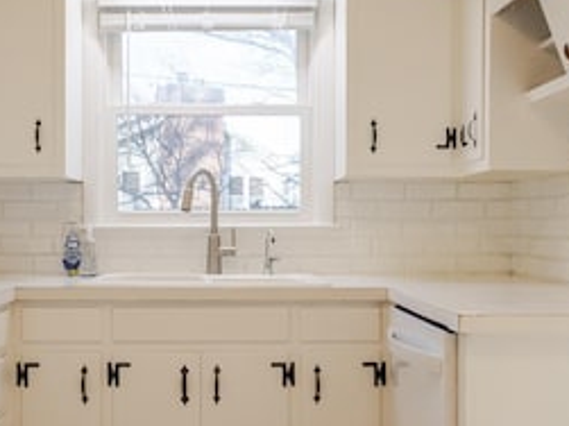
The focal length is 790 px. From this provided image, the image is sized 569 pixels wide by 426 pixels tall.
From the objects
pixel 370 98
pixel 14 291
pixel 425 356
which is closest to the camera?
pixel 425 356

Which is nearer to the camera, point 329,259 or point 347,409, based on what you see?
point 347,409

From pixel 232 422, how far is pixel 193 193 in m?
1.05

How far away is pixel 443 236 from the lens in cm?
329

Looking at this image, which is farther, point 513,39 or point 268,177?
point 268,177

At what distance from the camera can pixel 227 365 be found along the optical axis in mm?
2602

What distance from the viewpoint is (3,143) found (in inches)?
115

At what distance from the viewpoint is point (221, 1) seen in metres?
3.36

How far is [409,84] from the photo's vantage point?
302 centimetres

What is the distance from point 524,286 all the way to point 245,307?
916 millimetres

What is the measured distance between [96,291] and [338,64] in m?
1.31

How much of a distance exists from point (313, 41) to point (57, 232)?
4.42 feet

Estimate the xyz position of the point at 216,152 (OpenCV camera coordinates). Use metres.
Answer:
(-0.30, -0.26, 3.41)

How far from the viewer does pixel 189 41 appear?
343 cm

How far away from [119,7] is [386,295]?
1708 mm

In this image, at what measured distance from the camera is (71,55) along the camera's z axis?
3043 mm

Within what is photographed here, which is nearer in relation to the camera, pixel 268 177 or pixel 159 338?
pixel 159 338

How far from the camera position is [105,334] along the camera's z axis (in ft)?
8.47

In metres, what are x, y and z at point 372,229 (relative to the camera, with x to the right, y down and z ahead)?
(0.36, 0.07, 3.29)

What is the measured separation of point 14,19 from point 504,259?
214 cm

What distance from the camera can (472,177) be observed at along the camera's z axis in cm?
311

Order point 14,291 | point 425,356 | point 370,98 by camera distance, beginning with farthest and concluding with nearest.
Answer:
point 370,98 → point 14,291 → point 425,356

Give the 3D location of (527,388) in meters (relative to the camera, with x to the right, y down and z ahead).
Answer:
(0.55, 0.40, 1.81)
